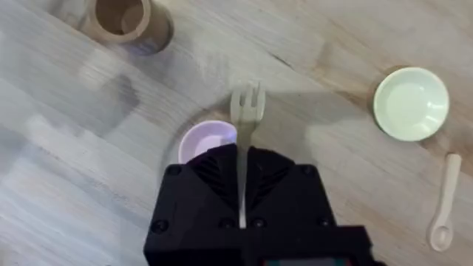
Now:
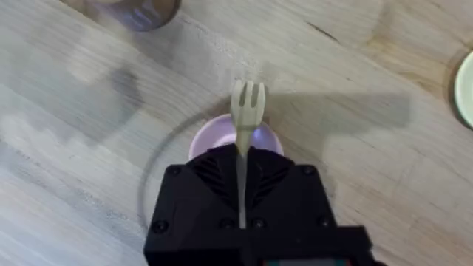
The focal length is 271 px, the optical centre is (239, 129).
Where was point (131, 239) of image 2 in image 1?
[132, 216]
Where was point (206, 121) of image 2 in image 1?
[192, 126]
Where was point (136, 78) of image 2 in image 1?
[137, 91]
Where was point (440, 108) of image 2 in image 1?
[365, 118]
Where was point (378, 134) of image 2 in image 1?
[320, 137]
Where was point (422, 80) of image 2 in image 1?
[352, 97]
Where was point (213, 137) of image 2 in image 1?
[197, 140]
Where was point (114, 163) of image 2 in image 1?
[119, 158]
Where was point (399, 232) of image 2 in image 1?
[336, 209]
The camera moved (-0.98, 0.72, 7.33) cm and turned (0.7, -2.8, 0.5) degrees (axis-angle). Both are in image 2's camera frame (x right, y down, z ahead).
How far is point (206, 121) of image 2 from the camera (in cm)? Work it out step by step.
Match in image 1: (192, 126)
Lens distortion: small
Without the rotation = (192, 126) rotated by (-0.7, 2.8, -0.5) degrees = (206, 130)
Parallax in y = 130 - 121 = 9 px, too small to triangulate
Depth ~ 23.5 cm
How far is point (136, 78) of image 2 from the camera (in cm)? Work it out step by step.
Match in image 1: (137, 91)
Lens distortion: small
Without the rotation = (137, 91) rotated by (-0.7, 2.8, -0.5) degrees = (152, 96)
Parallax in y = 96 - 78 = 18 px
Pixels from centre = 96 - 129 = -33 px
Depth = (focal length * move down - pixels from centre * move ahead) / parallax = (271 * 0.72 - (-33) * 7.33) / 18 = (195.12 - (-241.89)) / 18 = 437.01 / 18 = 24.3 cm
